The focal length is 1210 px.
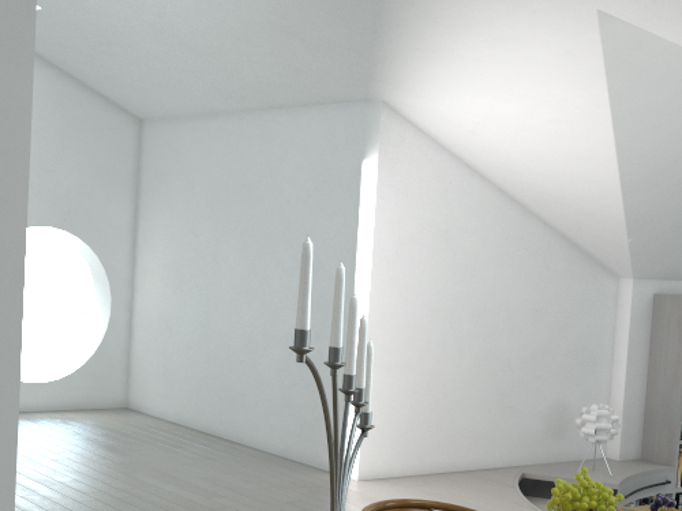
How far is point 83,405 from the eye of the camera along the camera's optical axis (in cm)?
1066

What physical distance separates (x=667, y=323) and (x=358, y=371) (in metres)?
7.39

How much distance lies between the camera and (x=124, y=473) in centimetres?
801

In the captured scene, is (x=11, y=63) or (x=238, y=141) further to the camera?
(x=238, y=141)

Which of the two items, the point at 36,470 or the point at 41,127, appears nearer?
the point at 36,470

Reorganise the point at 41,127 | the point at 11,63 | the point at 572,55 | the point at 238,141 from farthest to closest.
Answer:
the point at 41,127
the point at 238,141
the point at 572,55
the point at 11,63

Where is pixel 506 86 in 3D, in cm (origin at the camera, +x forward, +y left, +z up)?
(733, -98, 100)

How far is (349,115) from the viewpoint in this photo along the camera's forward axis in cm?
853

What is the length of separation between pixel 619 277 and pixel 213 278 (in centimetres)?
329

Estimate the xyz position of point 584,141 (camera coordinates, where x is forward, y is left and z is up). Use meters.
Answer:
(7.65, -1.51, 0.71)

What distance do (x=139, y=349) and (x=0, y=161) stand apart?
5.04m

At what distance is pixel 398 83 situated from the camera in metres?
7.90

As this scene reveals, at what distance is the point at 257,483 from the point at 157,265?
3.14 m

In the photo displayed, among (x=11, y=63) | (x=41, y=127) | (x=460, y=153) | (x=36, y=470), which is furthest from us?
(x=41, y=127)

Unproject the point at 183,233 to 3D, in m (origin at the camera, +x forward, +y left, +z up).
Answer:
(10.25, 1.34, 0.18)

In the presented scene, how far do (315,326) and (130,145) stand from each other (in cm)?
309

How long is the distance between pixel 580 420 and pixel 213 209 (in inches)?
132

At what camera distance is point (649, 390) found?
392 inches

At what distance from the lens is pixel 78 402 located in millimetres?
10627

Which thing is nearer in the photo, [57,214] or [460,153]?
[460,153]

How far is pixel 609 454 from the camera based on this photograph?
9906 millimetres

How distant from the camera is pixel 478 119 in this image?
7958 mm

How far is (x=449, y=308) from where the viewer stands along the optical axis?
8.75m
